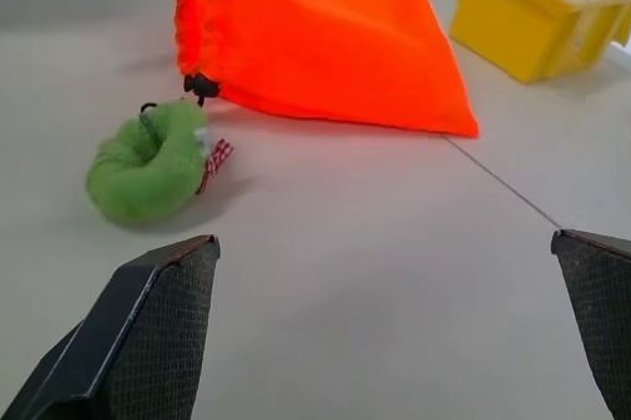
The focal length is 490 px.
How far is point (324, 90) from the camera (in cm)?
30.9
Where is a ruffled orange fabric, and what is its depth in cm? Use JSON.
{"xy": [302, 38], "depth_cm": 29.8}
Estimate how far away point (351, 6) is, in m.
0.340
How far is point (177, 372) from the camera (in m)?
0.076
